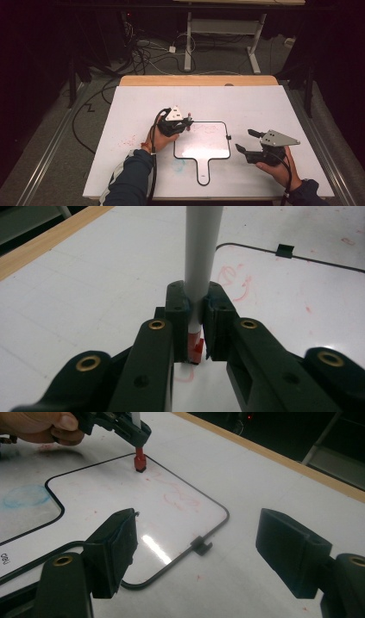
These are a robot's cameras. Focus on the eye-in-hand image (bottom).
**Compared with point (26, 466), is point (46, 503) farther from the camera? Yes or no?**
No.

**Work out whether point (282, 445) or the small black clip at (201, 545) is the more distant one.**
Point (282, 445).

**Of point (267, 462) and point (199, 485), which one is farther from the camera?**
Point (267, 462).

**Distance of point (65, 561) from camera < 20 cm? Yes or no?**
Yes.

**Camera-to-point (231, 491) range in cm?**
Roughly 28.8 cm.

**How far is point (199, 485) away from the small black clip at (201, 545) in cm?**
Roughly 11.7 cm.

